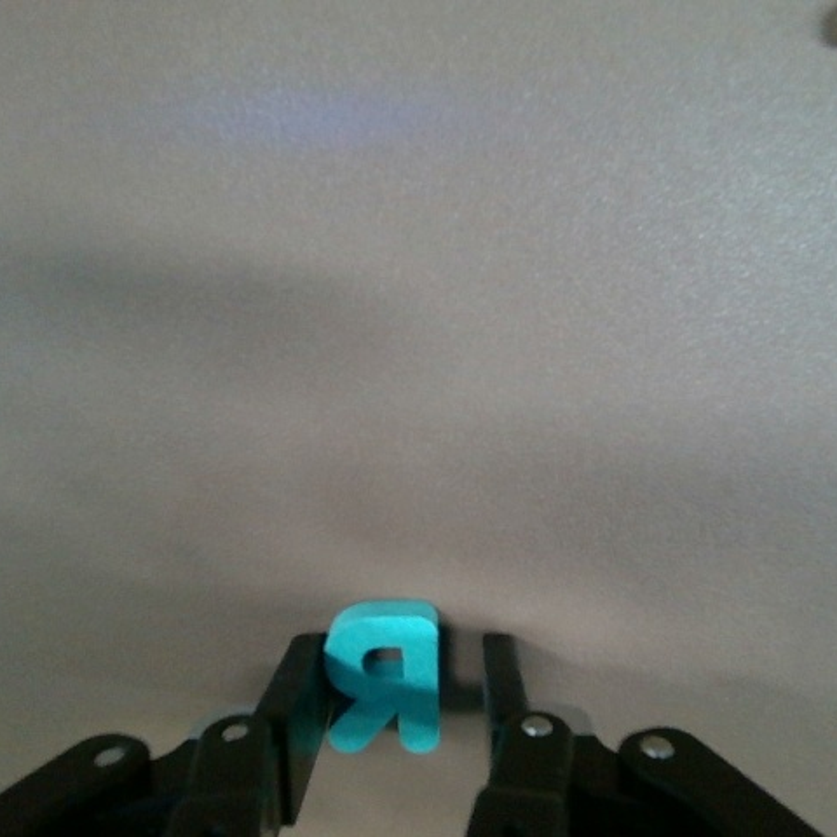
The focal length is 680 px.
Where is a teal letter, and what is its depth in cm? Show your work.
Pixel: (381, 646)
Opposite edges: (381, 602), (381, 728)
Apparent size = 728 - 602 = 126 px
Real size ≈ 2.8 cm
Distance from the camera = focal length × real size / apparent size = 680 × 2.8 / 126 = 15.1 cm
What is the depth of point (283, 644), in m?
0.16
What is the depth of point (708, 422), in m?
0.14
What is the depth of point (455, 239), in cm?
13.8
